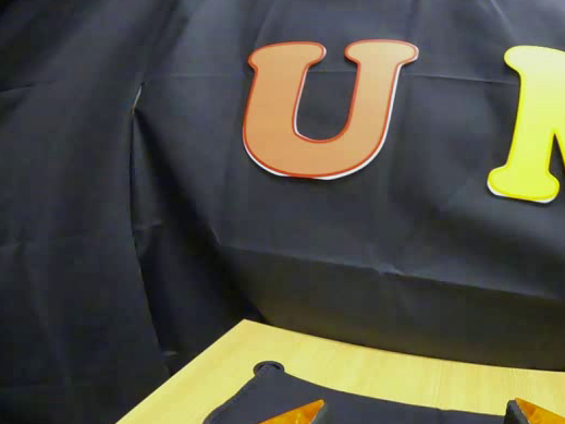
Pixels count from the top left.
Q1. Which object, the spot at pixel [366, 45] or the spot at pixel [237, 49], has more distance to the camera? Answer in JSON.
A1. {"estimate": "spot at pixel [237, 49]"}

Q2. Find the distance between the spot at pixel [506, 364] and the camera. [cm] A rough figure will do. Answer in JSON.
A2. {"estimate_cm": 47}

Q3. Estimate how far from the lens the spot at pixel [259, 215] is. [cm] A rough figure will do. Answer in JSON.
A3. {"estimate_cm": 64}

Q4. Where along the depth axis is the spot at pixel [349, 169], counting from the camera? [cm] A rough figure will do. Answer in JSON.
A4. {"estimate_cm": 56}

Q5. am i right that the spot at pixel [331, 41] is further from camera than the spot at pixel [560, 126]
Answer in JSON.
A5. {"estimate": true}

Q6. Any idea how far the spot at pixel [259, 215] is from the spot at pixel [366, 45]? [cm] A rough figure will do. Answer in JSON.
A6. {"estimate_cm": 39}

